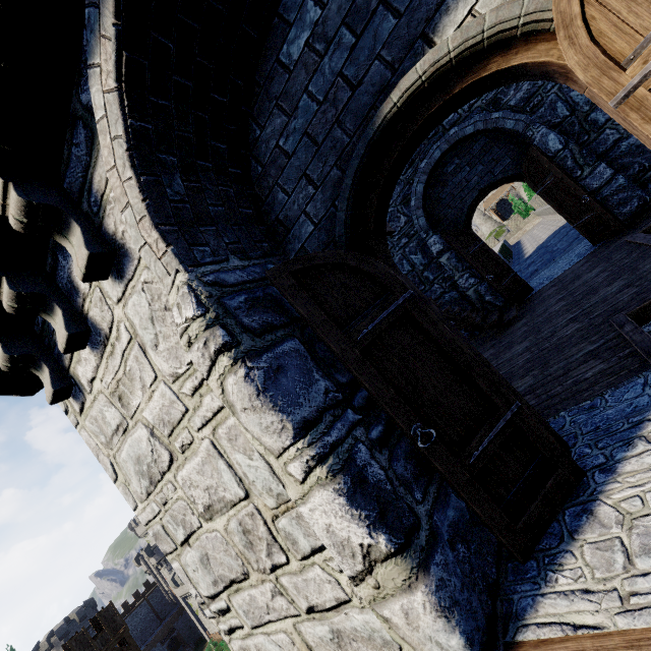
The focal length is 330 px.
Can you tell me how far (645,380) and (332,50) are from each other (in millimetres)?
3643

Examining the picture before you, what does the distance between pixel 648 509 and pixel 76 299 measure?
4.54 meters

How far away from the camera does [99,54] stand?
1.96 metres

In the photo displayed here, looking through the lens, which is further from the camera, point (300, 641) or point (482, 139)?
point (482, 139)

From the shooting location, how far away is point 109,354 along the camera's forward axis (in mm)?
3070

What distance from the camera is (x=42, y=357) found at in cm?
362

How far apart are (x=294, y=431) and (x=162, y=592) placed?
84.4 metres

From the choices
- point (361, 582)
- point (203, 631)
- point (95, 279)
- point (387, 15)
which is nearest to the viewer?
point (361, 582)

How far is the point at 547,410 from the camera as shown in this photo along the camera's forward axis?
133 inches

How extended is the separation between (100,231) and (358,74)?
2.32 m

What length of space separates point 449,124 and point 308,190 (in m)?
7.19

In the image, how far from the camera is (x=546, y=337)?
5.07 m

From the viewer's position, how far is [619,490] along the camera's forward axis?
80.6 inches

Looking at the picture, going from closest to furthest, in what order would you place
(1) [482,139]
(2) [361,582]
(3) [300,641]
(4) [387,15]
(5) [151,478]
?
(2) [361,582]
(4) [387,15]
(3) [300,641]
(5) [151,478]
(1) [482,139]

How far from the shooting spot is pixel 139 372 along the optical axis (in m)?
2.89

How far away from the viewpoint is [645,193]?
258 inches

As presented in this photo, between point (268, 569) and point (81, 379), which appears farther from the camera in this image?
point (81, 379)

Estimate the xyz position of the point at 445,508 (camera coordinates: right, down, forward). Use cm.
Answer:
(80, 123, 219)

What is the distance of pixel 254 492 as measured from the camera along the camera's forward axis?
255cm

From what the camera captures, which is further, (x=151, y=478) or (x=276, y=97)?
(x=151, y=478)

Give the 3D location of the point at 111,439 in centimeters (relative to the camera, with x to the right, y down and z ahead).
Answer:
(-235, 125, 357)

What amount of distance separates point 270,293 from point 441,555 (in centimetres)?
206

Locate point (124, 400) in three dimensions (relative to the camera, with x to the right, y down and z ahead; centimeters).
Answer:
(-196, 73, 317)
